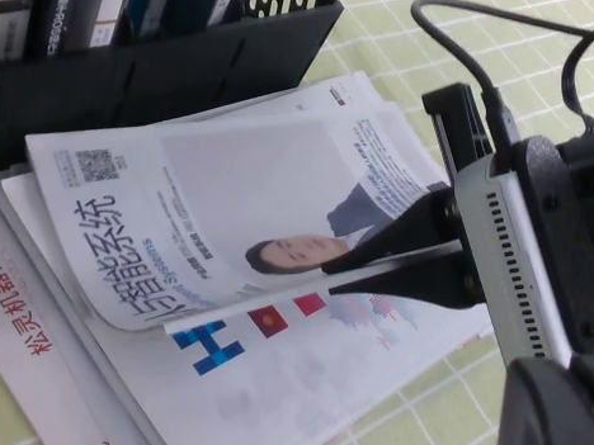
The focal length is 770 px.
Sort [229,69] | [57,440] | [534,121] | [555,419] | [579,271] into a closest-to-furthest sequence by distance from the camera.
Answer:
[555,419]
[579,271]
[57,440]
[229,69]
[534,121]

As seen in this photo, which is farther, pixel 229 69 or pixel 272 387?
pixel 229 69

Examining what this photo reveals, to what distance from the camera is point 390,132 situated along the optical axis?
22.78 inches

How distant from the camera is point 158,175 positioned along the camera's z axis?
46.0cm

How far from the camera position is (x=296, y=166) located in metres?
0.513

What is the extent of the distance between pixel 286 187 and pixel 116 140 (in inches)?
4.43

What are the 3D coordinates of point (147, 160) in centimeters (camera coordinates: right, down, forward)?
(-9.0, -3.8, 46.2)

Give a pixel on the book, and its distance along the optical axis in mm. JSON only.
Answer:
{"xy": [192, 203], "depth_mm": 461}

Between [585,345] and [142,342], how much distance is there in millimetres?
218

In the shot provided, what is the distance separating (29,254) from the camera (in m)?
0.414

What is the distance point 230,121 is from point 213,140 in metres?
0.023

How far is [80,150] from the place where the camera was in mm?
444

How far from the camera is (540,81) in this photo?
731mm

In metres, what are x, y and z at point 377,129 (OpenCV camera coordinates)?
(0.060, -0.069, 0.573)

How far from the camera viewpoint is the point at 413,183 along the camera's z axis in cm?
55.5

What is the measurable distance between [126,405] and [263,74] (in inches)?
9.94

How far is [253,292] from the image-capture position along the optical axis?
41.6 cm

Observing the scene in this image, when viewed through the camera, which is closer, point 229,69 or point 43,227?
point 43,227
